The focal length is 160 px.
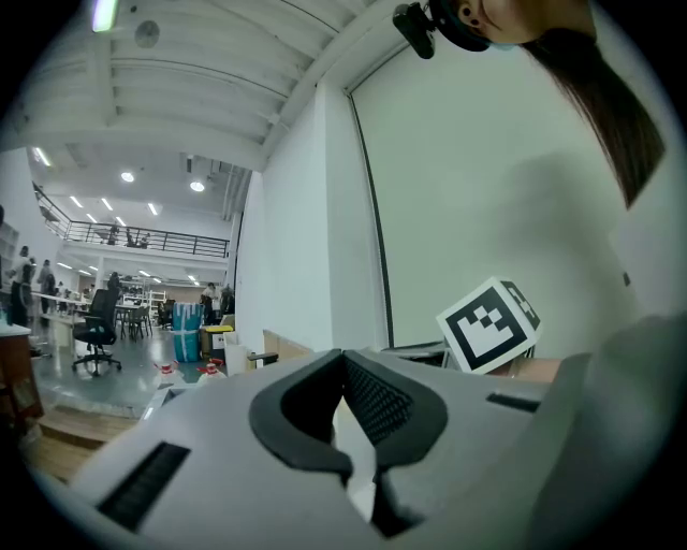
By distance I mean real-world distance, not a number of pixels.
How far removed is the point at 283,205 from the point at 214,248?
21.006ft

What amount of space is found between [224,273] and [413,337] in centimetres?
713.0

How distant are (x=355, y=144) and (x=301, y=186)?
1.152 ft

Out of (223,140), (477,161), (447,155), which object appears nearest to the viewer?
(477,161)

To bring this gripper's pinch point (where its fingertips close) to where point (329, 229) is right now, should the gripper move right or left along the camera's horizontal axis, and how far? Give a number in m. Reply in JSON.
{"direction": "left", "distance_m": 0.045}

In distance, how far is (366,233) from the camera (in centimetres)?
58.6

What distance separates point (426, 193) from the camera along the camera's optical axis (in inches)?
18.37

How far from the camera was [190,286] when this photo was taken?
4.604m

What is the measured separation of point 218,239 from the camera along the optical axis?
5.430 metres

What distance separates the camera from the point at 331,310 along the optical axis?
1.364 ft

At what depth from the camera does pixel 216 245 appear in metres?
5.381

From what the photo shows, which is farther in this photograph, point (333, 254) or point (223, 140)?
point (223, 140)

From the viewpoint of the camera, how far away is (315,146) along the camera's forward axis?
59.8cm

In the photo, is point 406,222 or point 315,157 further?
point 315,157

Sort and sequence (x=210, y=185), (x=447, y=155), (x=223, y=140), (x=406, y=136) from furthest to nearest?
(x=210, y=185), (x=223, y=140), (x=406, y=136), (x=447, y=155)

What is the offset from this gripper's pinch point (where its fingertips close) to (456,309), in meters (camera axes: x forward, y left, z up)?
(0.011, -0.092, 0.021)

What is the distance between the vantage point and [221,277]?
219.75 inches

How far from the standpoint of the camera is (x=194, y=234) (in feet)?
15.854

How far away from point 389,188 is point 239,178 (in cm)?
575.6

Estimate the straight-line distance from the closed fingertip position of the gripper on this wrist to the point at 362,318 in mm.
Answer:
393

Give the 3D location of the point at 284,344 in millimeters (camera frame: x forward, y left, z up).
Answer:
(610, 231, -295)

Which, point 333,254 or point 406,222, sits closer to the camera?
point 333,254

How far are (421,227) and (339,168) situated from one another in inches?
14.82

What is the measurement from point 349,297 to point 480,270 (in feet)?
1.202

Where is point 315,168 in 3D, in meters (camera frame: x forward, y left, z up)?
(0.561, 0.103, 0.406)

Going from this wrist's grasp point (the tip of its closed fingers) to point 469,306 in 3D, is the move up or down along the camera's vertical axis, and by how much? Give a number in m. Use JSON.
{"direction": "up", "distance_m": 0.024}

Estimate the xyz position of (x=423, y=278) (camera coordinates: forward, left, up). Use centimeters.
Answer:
(45.9, -24.9, -2.0)
